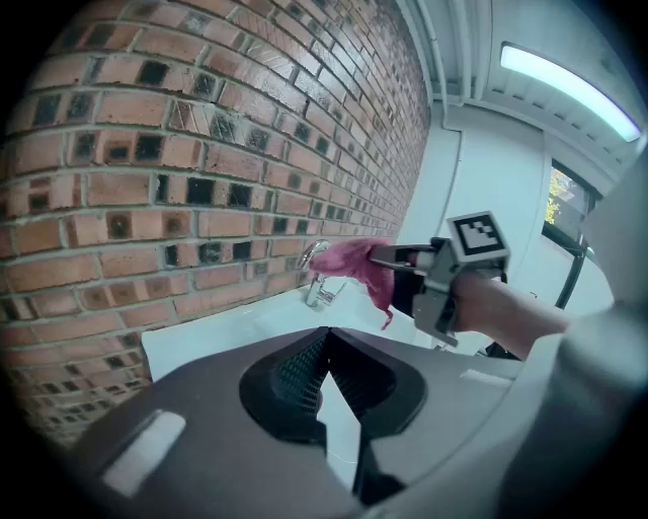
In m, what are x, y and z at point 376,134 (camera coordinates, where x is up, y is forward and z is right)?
(0.506, 0.513, 0.209)

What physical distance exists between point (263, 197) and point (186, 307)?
11.76 inches

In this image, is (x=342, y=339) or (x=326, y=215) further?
(x=326, y=215)

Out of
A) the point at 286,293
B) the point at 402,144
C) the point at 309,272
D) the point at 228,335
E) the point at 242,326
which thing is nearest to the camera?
the point at 228,335

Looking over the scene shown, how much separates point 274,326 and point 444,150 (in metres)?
2.027

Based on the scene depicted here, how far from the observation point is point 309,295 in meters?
0.521

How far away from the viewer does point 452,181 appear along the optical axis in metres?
1.163

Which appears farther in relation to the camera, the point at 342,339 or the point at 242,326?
the point at 242,326

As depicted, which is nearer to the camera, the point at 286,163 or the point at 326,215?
the point at 286,163

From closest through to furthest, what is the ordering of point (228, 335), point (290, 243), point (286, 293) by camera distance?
1. point (228, 335)
2. point (290, 243)
3. point (286, 293)

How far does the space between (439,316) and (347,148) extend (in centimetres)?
51.7

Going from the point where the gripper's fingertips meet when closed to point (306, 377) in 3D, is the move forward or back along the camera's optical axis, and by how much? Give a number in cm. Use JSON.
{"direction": "back", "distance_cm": 3.2}

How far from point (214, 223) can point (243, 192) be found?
0.084 metres

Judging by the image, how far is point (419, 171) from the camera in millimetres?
1326

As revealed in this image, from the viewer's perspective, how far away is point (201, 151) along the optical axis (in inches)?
7.09

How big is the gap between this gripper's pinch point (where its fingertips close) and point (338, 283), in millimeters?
621

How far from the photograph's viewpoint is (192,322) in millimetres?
271

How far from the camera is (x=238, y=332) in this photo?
32.5cm

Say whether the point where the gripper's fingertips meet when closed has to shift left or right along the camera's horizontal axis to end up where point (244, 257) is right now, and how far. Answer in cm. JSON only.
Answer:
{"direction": "left", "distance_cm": 19.8}

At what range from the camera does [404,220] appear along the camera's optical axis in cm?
148.5

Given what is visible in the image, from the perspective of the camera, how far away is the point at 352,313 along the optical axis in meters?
0.576

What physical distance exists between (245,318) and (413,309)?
1.271ft

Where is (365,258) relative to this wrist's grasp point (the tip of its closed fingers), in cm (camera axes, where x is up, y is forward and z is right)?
(5.0, 12.7, 5.5)

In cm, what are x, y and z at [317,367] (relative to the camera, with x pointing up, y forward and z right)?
(-7.4, 8.9, -0.5)

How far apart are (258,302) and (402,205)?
1.320 meters

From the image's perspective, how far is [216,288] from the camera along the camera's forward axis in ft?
0.992

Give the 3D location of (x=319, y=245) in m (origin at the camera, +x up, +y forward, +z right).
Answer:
(0.029, 0.397, -0.015)
